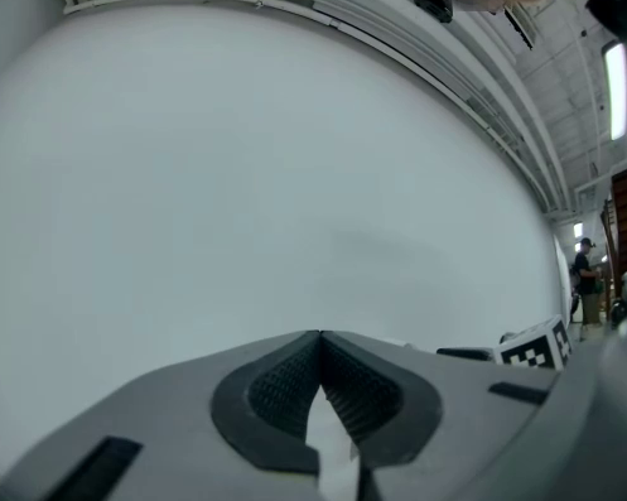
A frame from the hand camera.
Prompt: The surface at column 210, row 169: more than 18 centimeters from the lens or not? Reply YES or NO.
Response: YES

